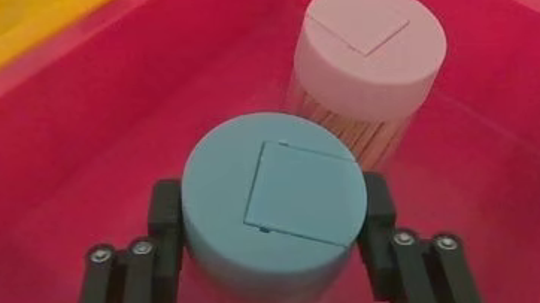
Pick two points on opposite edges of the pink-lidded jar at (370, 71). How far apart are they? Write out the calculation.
Real size ~ 4.7 cm
Endpoints: (302, 29), (421, 103)
Size in the image = sqrt((421 - 302)**2 + (103 - 29)**2) = 140 px
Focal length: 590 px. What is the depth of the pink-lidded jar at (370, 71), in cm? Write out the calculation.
Depth = focal length * real size / size in the image = 590 * 4.7 / 140 = 19.8 cm
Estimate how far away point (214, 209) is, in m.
0.149
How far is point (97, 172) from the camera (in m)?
0.247
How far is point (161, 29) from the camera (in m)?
0.239
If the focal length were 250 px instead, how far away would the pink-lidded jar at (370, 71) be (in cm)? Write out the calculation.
Depth = focal length * real size / size in the image = 250 * 4.7 / 140 = 8.4 cm
